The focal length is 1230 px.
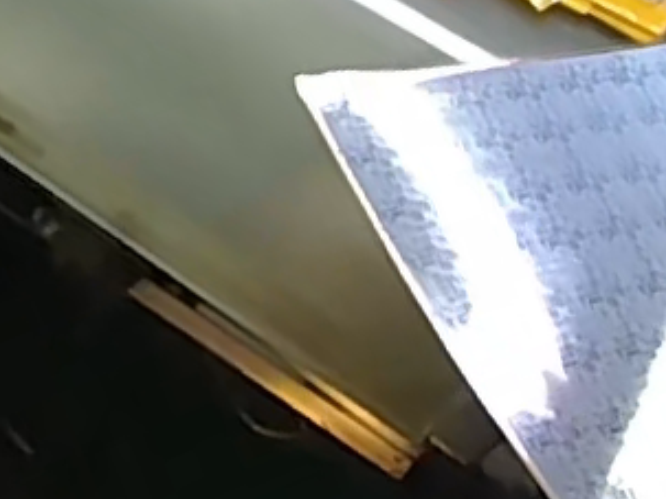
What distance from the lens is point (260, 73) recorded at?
0.890 m

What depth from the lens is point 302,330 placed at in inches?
31.24

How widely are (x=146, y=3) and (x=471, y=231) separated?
348mm

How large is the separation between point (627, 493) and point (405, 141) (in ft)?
0.941

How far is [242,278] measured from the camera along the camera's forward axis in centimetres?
81.9

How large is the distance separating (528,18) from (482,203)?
272mm

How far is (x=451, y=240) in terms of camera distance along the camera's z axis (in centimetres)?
71.1

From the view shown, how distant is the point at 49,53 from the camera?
924 mm

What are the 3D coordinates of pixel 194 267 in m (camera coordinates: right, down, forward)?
(-0.087, 0.011, 0.825)

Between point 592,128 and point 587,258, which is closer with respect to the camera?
point 587,258

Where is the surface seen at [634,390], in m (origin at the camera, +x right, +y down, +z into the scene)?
(0.159, 0.075, 0.637)

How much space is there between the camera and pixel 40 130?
2.948 feet

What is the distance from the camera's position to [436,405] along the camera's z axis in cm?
75.3

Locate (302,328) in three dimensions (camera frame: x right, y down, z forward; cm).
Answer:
(-1.8, 5.0, 79.5)

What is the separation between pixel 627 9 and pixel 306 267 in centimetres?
33.1

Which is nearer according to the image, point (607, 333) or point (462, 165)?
point (607, 333)

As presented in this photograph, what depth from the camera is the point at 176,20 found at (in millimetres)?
918

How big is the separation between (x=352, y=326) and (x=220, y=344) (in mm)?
100

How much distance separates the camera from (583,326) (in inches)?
26.32
